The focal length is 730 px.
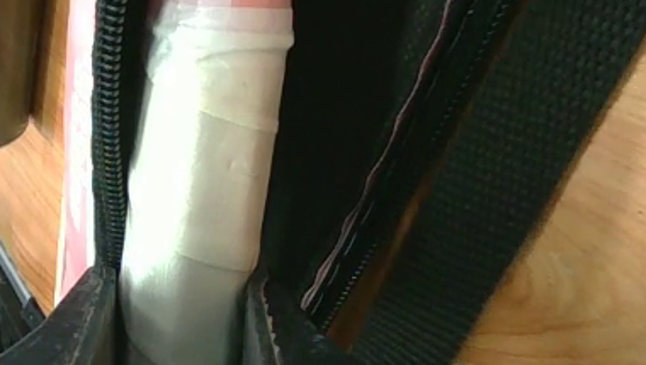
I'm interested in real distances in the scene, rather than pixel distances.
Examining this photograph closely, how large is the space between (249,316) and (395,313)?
53 millimetres

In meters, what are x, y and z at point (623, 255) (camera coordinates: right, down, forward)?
(0.045, 0.011, 0.123)

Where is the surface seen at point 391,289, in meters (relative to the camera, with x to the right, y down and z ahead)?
(0.014, 0.022, 0.158)

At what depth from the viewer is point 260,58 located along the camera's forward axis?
0.368ft

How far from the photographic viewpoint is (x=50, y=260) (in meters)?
0.340

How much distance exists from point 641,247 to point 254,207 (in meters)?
0.059

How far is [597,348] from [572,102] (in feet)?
0.132

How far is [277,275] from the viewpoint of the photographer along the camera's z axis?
170mm

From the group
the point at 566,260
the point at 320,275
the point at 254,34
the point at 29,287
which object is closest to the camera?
the point at 254,34

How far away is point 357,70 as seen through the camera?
15.1cm

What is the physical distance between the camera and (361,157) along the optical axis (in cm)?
15.4

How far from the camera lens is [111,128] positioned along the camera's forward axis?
12.0cm

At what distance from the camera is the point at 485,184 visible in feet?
0.457

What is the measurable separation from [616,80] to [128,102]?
2.99 inches

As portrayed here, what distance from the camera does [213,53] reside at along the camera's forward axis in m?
0.110

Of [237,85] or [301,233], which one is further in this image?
[301,233]

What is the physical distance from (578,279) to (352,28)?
6.2 centimetres

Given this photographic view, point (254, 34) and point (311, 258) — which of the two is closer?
point (254, 34)

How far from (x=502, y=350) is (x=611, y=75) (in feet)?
0.174

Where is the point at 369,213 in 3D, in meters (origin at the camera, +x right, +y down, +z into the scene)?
(0.009, 0.006, 0.156)

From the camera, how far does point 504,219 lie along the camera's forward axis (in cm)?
13.8

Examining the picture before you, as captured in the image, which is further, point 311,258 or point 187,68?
point 311,258

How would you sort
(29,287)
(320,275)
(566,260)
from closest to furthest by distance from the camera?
(566,260), (320,275), (29,287)
